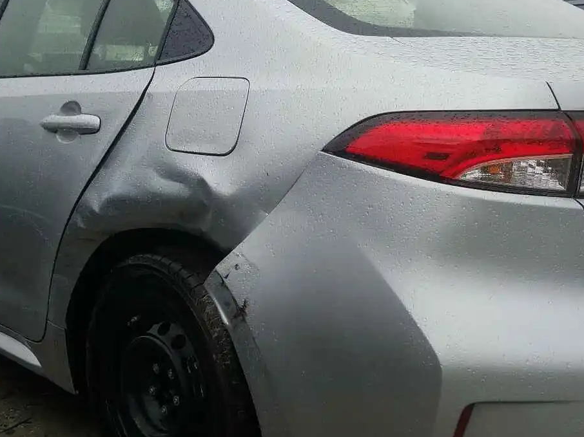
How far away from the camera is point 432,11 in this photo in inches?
78.3

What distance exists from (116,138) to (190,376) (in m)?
0.58

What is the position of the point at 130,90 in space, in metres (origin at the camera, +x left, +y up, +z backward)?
(0.38, 0.31, -1.99)

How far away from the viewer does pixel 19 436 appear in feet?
8.49

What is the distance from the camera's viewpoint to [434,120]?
57.4 inches

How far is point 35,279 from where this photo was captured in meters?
2.27

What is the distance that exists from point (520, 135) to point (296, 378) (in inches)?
24.1

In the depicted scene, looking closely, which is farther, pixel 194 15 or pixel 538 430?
pixel 194 15

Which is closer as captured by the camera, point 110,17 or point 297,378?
point 297,378

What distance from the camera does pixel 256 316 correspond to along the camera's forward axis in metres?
1.61

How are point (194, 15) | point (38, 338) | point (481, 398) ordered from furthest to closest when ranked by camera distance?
point (38, 338)
point (194, 15)
point (481, 398)

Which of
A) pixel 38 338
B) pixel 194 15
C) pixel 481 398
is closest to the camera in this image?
pixel 481 398

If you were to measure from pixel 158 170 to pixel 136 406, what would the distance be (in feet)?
2.05

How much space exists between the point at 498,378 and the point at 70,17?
1629 millimetres

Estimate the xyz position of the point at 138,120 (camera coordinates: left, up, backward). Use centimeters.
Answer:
(35, 23, -193)

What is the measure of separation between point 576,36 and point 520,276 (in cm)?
88

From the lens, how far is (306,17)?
1.79 meters

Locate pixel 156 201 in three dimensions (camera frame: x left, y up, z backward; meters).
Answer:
(0.30, 0.04, -1.83)

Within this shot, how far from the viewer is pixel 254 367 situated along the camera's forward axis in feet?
5.38

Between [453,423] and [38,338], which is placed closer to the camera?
[453,423]

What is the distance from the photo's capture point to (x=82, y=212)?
204 centimetres

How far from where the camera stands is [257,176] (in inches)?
64.1

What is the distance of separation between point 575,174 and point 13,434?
1.94m
